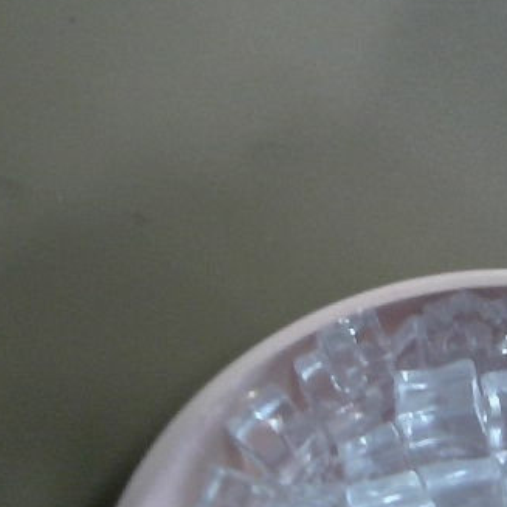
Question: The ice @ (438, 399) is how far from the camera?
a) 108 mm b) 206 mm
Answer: b)

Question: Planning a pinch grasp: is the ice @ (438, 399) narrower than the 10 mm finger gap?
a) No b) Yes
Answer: a)

